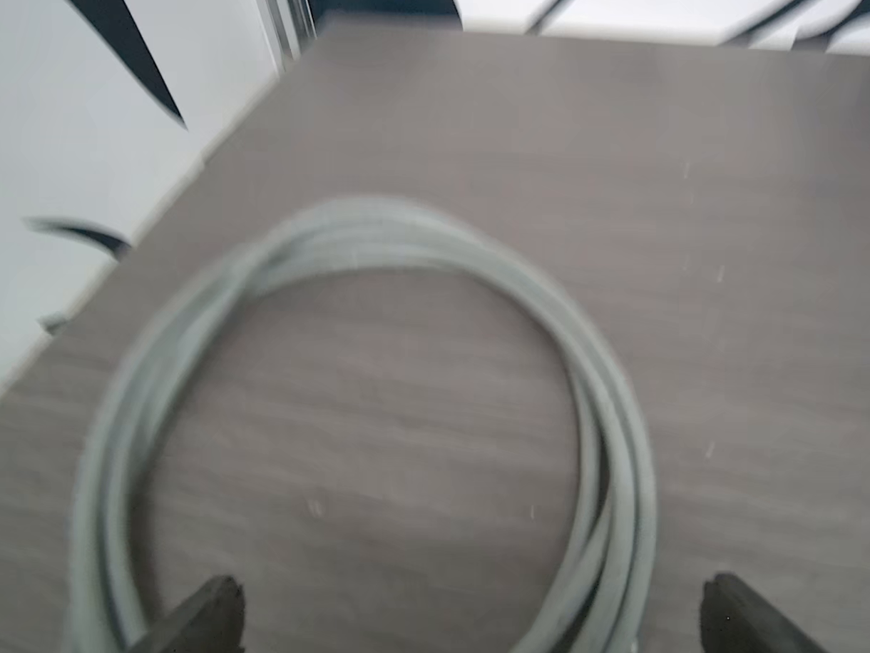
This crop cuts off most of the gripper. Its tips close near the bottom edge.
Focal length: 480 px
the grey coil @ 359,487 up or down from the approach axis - down
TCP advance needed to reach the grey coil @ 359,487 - 63 millimeters
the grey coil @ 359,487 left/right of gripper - left
